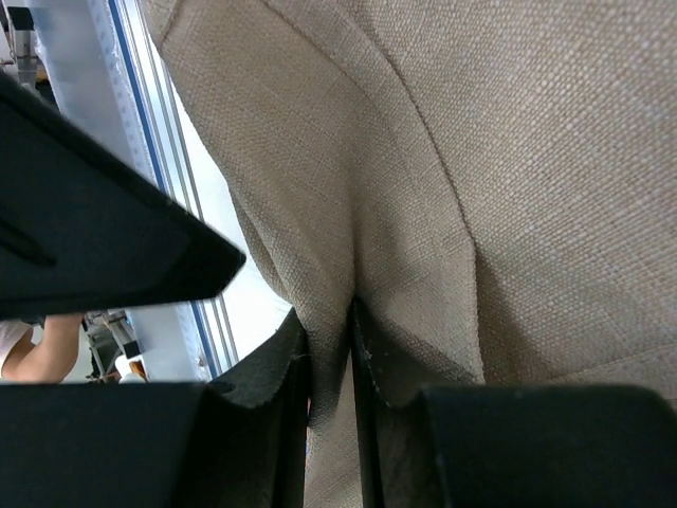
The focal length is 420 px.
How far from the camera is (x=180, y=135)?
0.252 m

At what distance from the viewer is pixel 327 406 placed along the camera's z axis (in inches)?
5.02

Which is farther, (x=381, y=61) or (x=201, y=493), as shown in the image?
(x=381, y=61)

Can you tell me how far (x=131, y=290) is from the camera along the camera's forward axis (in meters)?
0.084

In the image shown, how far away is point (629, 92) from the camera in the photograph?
66 millimetres

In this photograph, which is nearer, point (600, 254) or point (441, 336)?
point (600, 254)

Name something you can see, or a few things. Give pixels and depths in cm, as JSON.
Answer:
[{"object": "napkin", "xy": [496, 160], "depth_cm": 9.0}]

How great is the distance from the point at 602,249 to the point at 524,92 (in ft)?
0.109

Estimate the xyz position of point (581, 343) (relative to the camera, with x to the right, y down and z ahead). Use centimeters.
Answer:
(5.2, 1.9, 8.8)

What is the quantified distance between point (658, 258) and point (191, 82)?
0.344ft

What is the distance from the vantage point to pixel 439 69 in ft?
0.309

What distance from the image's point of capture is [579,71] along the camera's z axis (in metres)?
0.071

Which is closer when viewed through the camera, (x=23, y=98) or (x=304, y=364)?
(x=23, y=98)

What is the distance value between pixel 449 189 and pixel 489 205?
0.012m

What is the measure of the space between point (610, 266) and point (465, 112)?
1.74 inches

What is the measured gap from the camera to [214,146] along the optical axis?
0.105 metres

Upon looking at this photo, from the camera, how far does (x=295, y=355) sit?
10.0 cm

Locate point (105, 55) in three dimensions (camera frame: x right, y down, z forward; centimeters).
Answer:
(-18.7, -16.1, 33.1)
